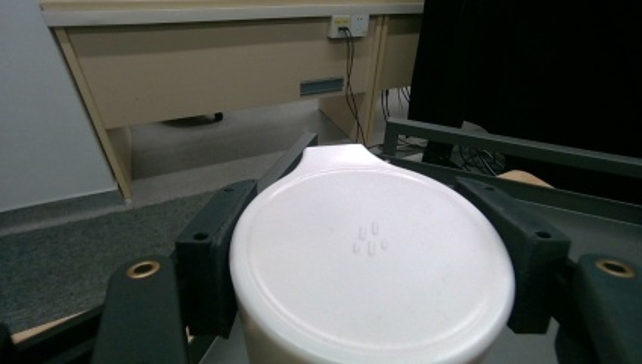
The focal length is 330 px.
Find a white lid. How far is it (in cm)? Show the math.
Location: (371, 261)
Edges: (230, 253), (506, 253)
Apparent size = 506 - 230 = 276 px
Actual size ≈ 5.9 cm
Depth = focal length * actual size / apparent size = 330 * 5.9 / 276 = 7.1 cm
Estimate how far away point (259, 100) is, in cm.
152.2
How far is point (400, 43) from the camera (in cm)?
155.7
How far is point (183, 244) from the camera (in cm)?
6.8
